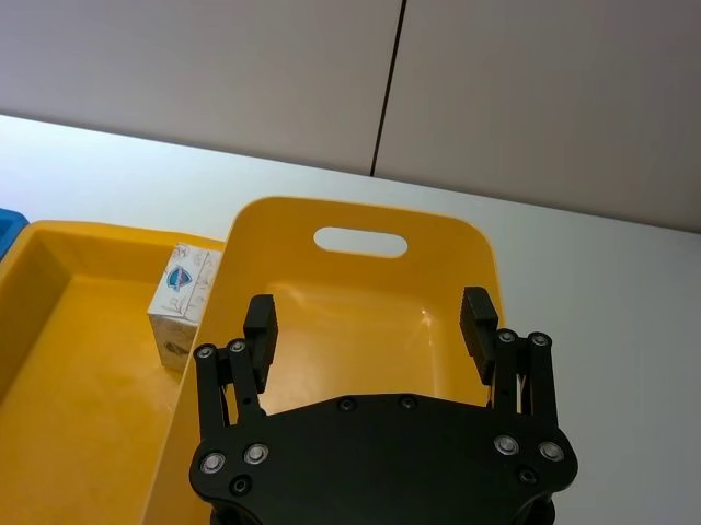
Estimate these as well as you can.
straight-line distance the yellow basket seen at <438, 235> to pixel <355, 306> = 12 centimeters
range pixel <417, 150> to pixel <561, 206> = 20 centimeters
the yellow basket seen at <438, 235> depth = 35 centimeters
lens-to-pixel <226, 201> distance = 48 centimeters
viewer distance to pixel <561, 206> = 53 centimeters
lens-to-pixel <45, 84> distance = 49 centimeters
